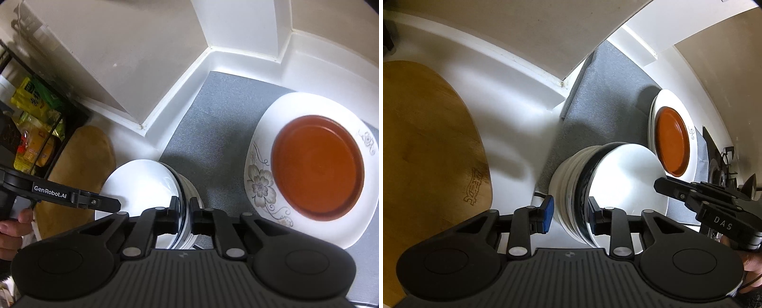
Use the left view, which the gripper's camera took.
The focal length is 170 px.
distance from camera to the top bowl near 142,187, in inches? approx. 7.4 inches
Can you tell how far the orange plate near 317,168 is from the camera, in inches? approx. 7.7 inches
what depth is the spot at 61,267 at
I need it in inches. approx. 1.5 inches
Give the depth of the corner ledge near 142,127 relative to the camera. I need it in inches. approx. 11.4 inches
